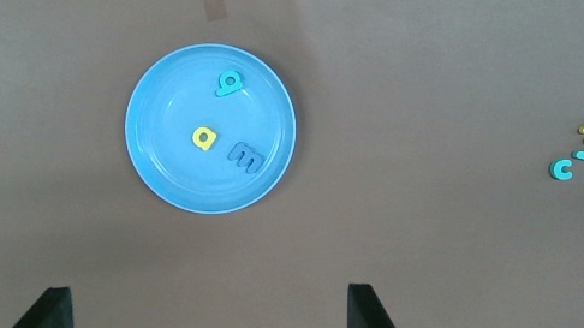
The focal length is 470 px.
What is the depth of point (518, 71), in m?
0.548
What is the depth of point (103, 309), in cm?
58.5
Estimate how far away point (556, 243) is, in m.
0.565
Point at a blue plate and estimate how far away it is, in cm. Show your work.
Pixel: (209, 115)
Edge pixels: (125, 129), (295, 129)
Apparent span = 295 - 125 = 170 px
Real span ≈ 19.6 cm
Depth = focal length × real span / apparent span = 470 × 19.6 / 170 = 54.2 cm
